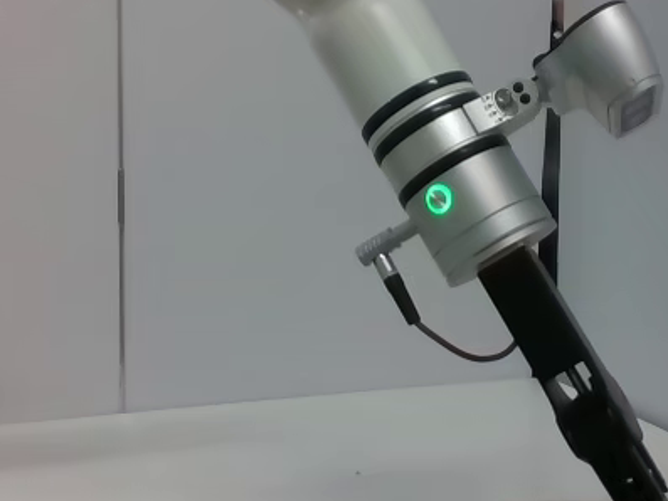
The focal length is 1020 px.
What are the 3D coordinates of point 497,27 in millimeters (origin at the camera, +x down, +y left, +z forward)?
(-215, -157, 971)

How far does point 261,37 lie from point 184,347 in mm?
282

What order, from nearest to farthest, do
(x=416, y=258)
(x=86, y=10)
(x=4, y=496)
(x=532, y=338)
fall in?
(x=532, y=338) → (x=4, y=496) → (x=86, y=10) → (x=416, y=258)

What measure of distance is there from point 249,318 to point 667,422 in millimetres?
378

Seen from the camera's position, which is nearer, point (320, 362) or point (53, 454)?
point (53, 454)

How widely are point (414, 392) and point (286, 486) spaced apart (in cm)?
28.2

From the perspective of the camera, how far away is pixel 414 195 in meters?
0.466

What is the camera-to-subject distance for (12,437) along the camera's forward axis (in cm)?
83.6

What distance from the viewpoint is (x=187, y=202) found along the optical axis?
89.9 centimetres

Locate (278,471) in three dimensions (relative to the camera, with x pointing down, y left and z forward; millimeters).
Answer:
(163, 41, 760)

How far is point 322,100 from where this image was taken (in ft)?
3.026

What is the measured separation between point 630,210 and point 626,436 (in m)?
0.481

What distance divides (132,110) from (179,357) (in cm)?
22.1

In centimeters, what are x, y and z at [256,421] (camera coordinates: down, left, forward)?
(14.7, 6.6, 88.5)

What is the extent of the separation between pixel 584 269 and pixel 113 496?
0.488 metres

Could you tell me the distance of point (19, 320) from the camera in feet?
2.850

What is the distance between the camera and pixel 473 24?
0.961 metres

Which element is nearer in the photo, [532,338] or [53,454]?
[532,338]

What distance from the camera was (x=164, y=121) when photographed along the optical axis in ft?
2.892

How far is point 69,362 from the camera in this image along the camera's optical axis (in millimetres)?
887

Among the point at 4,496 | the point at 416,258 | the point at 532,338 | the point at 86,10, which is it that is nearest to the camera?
the point at 532,338

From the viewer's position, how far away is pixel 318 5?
1.589ft

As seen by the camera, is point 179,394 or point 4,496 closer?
point 4,496
